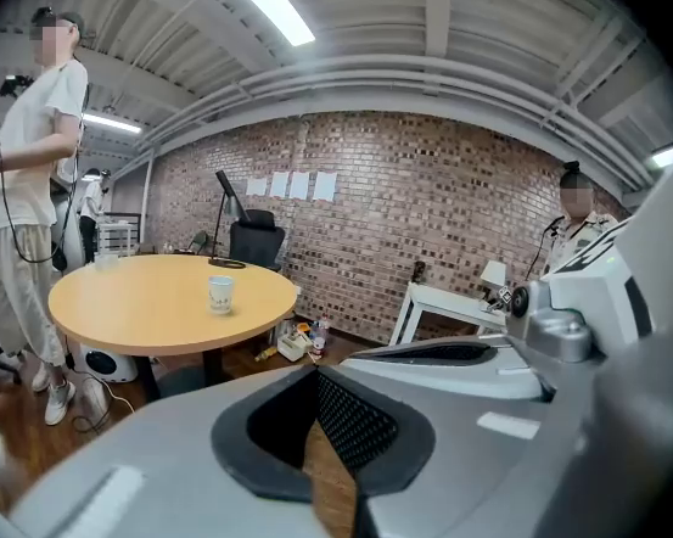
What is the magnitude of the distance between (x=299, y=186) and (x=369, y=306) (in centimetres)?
146.5

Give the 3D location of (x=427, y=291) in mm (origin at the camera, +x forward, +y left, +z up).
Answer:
(1415, -736, -176)

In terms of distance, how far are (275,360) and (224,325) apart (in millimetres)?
1140

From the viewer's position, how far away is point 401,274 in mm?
1703

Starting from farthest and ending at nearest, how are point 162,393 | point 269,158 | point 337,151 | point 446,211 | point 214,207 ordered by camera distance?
point 214,207 > point 269,158 > point 337,151 > point 446,211 > point 162,393

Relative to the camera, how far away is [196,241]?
2.250 m

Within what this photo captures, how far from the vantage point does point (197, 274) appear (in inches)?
26.96

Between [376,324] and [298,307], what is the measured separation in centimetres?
87.2

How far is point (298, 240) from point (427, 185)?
54.99 inches

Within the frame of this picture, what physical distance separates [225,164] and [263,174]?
800 millimetres

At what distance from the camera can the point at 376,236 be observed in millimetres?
1732

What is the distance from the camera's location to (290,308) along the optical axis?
1.901ft

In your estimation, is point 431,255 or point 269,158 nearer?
point 431,255

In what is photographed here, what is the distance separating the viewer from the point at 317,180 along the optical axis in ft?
6.033

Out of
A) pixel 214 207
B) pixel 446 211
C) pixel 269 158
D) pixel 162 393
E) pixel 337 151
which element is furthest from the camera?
pixel 214 207

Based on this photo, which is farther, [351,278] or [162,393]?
[351,278]

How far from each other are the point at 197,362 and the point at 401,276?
73.28 inches

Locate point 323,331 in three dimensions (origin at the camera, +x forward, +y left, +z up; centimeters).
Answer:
(153.8, 11.1, -54.6)

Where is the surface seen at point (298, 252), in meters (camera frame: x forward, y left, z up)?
(1.963, 0.408, 0.182)

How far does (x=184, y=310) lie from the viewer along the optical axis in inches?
15.07

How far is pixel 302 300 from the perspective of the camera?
6.568ft

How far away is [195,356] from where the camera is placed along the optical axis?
1088 millimetres

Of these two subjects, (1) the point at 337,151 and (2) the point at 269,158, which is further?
(2) the point at 269,158
